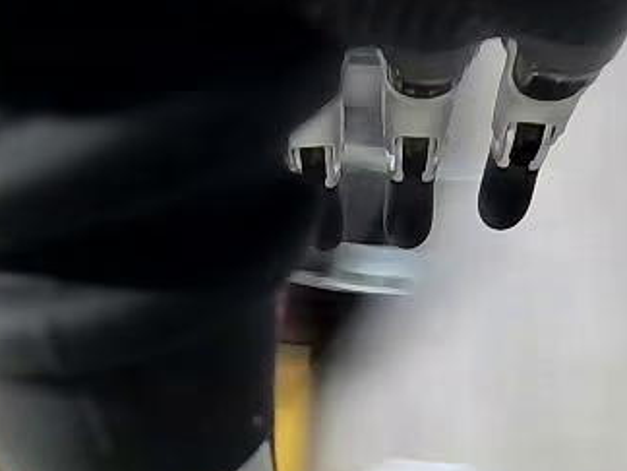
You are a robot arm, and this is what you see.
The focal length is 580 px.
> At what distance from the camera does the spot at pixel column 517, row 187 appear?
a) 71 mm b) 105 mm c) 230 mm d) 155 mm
d
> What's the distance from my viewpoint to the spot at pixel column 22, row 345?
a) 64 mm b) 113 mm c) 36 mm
a
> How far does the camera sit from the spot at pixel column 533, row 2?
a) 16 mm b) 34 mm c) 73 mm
c
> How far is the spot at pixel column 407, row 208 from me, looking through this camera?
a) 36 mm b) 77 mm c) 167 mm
c
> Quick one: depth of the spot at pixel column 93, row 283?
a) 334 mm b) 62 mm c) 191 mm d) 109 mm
b
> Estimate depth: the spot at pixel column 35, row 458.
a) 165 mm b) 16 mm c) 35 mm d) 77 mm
d
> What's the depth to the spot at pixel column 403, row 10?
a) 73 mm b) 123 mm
a
